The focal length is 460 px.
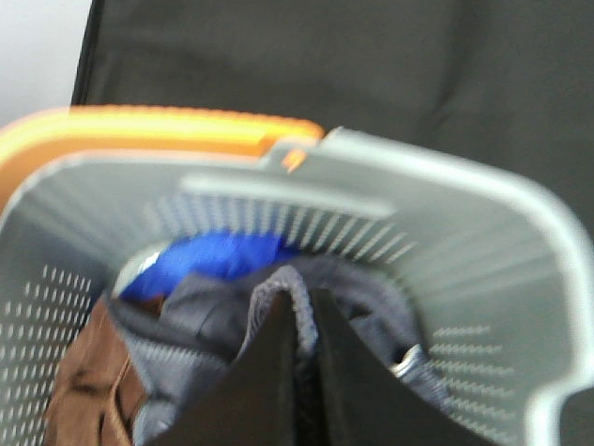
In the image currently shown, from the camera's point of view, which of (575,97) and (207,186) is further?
(575,97)

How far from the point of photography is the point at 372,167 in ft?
0.704

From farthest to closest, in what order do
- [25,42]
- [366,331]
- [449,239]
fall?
[25,42], [366,331], [449,239]

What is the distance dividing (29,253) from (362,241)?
193 mm

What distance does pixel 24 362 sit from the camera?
252mm

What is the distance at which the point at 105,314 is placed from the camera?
0.289m

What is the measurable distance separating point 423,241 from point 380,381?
0.223 meters

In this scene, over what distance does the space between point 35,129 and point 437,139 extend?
1.049 ft

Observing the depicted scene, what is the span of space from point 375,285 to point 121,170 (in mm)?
195

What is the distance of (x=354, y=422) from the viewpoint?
0.064m

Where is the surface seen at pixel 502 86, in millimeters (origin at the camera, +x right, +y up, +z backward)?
(191, 126, -428)

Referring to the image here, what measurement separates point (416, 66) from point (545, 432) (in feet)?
1.047

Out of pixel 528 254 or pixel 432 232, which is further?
pixel 432 232

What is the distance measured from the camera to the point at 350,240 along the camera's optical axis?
0.313 metres

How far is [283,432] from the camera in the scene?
6.2cm

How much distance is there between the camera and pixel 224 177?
241 millimetres

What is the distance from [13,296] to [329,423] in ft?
0.701

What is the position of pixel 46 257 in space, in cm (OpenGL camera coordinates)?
(-13.2, -1.8, -24.8)

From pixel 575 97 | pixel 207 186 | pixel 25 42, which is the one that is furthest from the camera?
pixel 575 97

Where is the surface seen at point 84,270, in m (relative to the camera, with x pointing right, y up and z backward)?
(-0.134, -0.030, -0.297)

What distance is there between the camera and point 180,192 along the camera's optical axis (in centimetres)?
25.9

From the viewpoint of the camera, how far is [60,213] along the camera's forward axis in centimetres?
24.3

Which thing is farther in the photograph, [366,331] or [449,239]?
[366,331]
